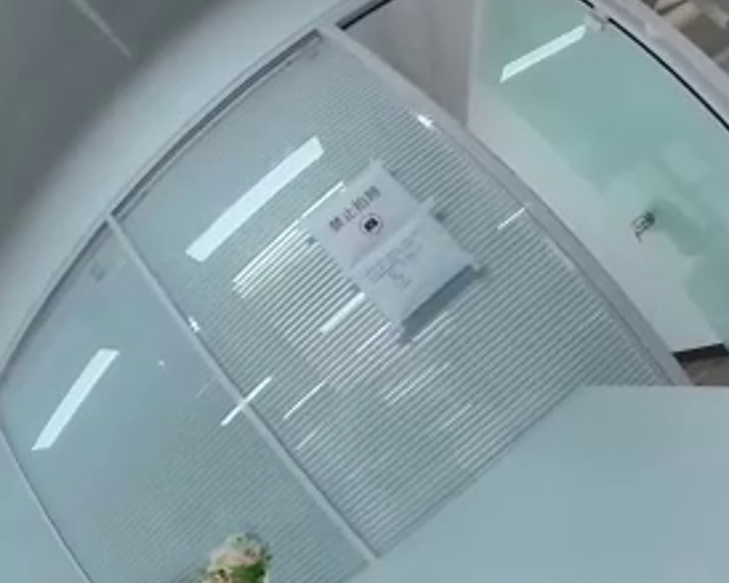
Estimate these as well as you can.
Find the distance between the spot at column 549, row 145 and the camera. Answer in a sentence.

The camera depth at the spot at column 549, row 145 is 2.24 m.

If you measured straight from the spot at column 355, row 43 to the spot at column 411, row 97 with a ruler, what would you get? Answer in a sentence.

As the crow flies, the spot at column 355, row 43 to the spot at column 411, row 97 is 0.36 m.

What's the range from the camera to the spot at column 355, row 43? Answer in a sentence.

In this image, the depth of the spot at column 355, row 43 is roughly 1.58 m.

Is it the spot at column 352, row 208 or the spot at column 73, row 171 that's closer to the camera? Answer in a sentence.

Between the spot at column 352, row 208 and the spot at column 73, row 171, the one closer to the camera is the spot at column 352, row 208.

